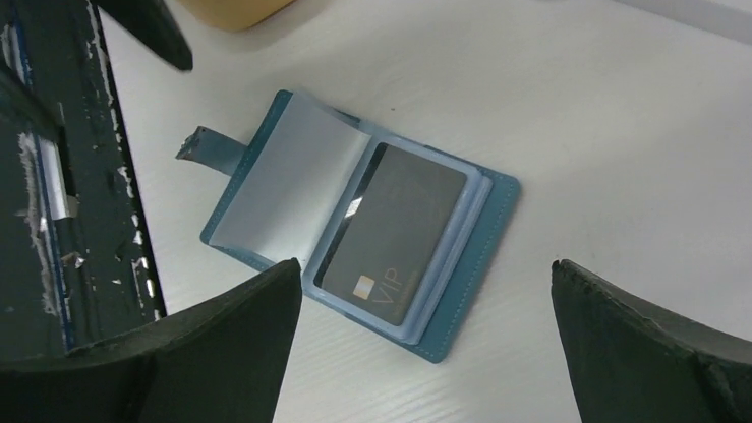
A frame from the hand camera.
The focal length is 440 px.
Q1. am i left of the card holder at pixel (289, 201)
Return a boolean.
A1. false

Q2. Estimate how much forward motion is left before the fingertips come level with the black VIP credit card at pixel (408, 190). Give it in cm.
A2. 7.7

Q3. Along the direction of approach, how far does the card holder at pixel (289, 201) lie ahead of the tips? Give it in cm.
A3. 8.4

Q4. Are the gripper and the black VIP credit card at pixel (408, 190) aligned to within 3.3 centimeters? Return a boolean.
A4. false

